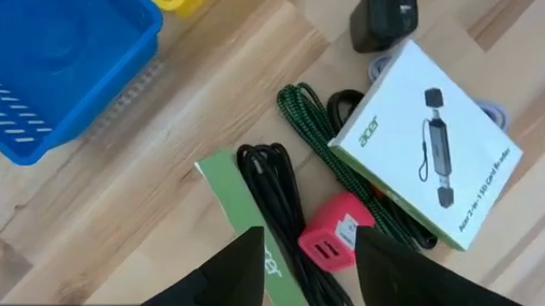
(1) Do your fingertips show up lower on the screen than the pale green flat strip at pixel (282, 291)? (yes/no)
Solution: No.
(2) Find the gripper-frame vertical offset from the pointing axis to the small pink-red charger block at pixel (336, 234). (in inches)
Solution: The up/down move of the end effector in its own frame that lines it up with the small pink-red charger block at pixel (336, 234) is 1.9in down.
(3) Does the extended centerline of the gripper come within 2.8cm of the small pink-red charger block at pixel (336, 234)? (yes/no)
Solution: no
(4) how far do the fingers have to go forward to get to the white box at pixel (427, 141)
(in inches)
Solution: About 4.7in, forward only.
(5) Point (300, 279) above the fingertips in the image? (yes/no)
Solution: No.
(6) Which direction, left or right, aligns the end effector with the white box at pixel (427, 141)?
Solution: right
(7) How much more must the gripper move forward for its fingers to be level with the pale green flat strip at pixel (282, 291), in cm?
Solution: Around 4.8cm forward.
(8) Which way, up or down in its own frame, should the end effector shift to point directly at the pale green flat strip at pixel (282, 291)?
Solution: In the gripper frame, the vertical direction toward the pale green flat strip at pixel (282, 291) is down.
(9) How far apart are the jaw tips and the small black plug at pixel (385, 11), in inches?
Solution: Around 6.8in to the small black plug at pixel (385, 11).
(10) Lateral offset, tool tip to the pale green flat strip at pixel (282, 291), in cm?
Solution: Close to 1.0cm left.
